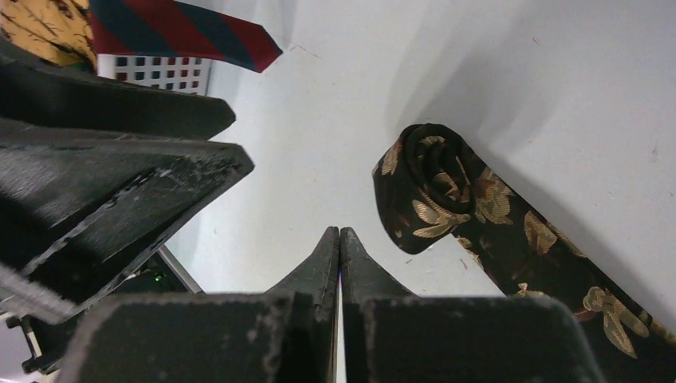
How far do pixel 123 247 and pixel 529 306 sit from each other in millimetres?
141

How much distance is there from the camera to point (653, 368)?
0.500ft

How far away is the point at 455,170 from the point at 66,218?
0.561ft

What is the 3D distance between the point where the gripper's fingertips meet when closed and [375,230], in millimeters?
100

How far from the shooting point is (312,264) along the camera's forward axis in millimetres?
100

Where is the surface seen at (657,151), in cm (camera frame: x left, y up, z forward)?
(-13.8, 1.8, 14.8)

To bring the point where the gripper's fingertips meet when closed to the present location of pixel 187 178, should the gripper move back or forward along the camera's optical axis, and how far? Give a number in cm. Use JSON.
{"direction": "back", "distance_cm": 2.1}

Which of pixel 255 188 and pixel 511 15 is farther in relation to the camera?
pixel 255 188

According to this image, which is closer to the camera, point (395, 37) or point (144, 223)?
point (144, 223)

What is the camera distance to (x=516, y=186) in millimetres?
184

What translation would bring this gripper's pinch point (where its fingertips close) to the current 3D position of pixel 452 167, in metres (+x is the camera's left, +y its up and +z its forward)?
(-0.061, 0.031, 0.035)

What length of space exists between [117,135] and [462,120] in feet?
0.545

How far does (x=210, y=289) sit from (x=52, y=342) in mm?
151

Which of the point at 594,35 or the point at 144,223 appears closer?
the point at 144,223

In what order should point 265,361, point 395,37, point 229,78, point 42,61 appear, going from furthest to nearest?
point 229,78
point 395,37
point 42,61
point 265,361

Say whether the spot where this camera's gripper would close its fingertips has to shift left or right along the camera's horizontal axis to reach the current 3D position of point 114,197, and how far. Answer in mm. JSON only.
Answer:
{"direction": "left", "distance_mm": 77}

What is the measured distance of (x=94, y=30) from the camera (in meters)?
0.203

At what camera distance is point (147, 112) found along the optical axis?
6.55 inches

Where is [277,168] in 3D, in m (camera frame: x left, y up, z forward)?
(0.055, 0.020, 0.293)

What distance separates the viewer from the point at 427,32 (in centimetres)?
19.6

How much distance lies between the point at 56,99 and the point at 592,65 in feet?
0.789

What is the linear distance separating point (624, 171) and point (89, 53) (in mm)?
383

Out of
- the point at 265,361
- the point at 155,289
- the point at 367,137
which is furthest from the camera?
the point at 155,289

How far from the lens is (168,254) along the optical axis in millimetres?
451

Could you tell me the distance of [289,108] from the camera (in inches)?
10.64

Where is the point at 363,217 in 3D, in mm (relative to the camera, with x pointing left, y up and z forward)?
(-16, -19, 251)

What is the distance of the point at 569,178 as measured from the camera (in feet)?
0.554
